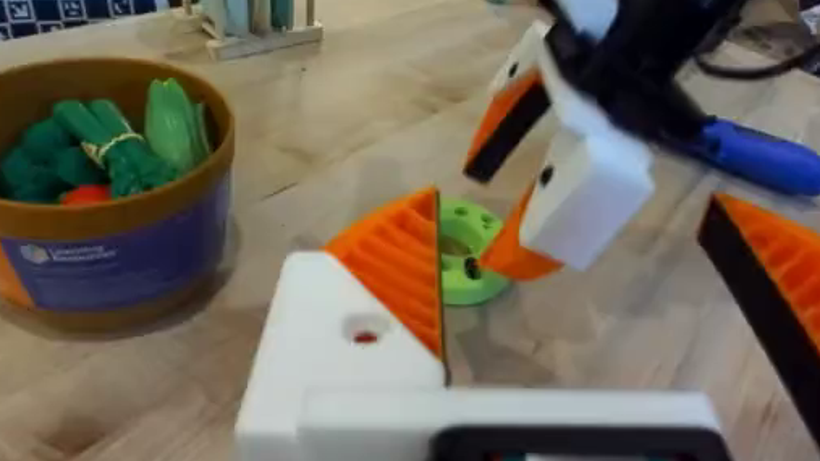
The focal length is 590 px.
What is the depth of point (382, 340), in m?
0.111
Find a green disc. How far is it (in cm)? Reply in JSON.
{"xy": [471, 285], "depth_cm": 36.6}
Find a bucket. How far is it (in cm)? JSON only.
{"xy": [97, 266], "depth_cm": 27.1}
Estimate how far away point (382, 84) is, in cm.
58.9
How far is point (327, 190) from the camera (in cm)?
44.3
